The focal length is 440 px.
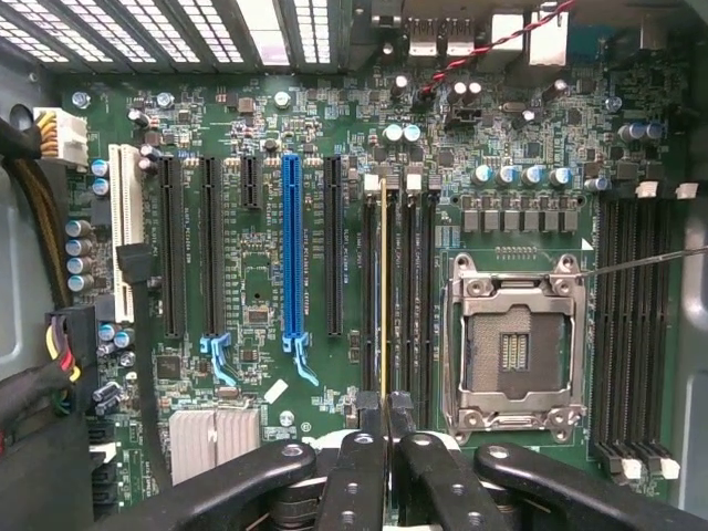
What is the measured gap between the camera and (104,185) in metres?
0.21

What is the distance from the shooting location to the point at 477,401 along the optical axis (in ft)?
0.75

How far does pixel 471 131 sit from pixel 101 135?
18.9 cm

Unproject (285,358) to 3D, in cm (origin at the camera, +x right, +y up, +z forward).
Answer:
(-3.5, -4.6, 23.0)

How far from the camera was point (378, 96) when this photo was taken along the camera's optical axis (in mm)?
221

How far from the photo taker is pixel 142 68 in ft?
0.69

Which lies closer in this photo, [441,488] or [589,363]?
[441,488]

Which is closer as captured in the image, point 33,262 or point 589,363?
point 33,262

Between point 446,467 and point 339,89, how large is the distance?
0.614ft

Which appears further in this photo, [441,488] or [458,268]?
[458,268]

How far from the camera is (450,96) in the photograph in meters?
0.22

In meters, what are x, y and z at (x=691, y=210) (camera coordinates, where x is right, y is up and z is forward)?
(0.180, 0.032, 0.228)

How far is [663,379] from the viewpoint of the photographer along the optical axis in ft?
0.77

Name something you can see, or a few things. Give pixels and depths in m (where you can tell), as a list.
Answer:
- open processor socket (514,342): 0.230 m
- ram (384,287)

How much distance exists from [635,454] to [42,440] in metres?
0.28

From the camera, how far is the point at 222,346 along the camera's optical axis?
0.23 meters

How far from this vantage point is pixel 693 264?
0.23 meters

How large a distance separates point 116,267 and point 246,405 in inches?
3.73
